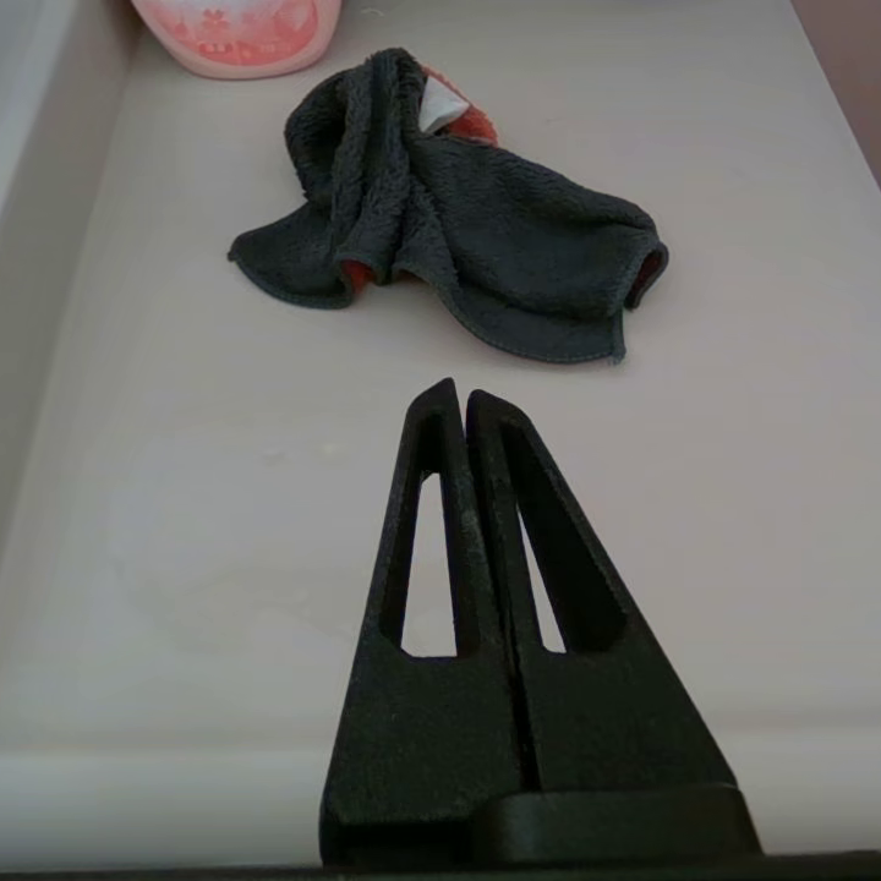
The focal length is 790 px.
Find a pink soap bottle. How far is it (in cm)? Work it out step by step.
Location: (233, 38)
Edge pixels: (158, 39), (329, 39)
Size in pixels = 329 - 158 = 171 px
Physical size ~ 8.3 cm
Distance from the camera = focal length * physical size / size in pixels = 790 * 8.3 / 171 = 38.3 cm
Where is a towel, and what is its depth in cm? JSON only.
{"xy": [537, 252], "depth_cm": 32.6}
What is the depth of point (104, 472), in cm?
29.9
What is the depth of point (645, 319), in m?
0.33
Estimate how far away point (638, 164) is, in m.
0.38
